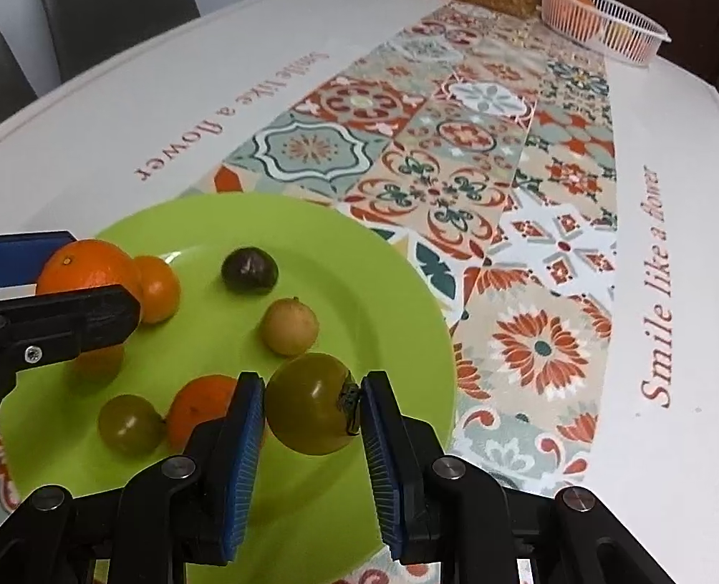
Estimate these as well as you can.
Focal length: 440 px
Looking at point (182, 277) and point (51, 108), what sits nearer the lens is point (182, 277).
Point (493, 127) is at a depth of 37.1 cm.
The direct distance between point (503, 117) and point (182, 277) works out to 32.7 cm.
